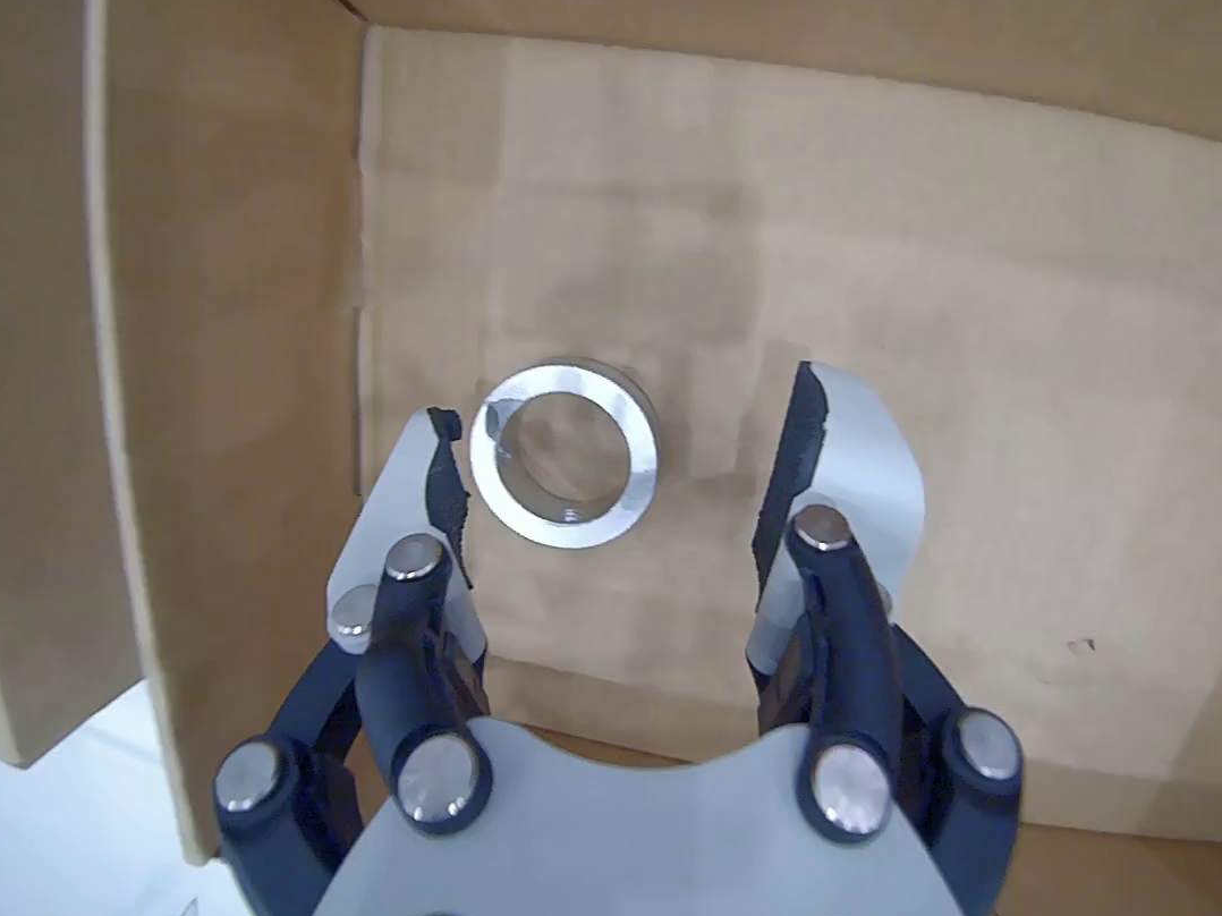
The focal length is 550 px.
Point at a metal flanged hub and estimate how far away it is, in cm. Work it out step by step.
Position in the image: (540, 516)
Edge pixels: (469, 454), (658, 454)
Apparent size = 658 - 469 = 189 px
Actual size ≈ 4.9 cm
Depth = focal length * actual size / apparent size = 550 * 4.9 / 189 = 14.3 cm
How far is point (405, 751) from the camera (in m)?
0.061
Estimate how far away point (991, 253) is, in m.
0.128
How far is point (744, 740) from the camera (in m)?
0.169
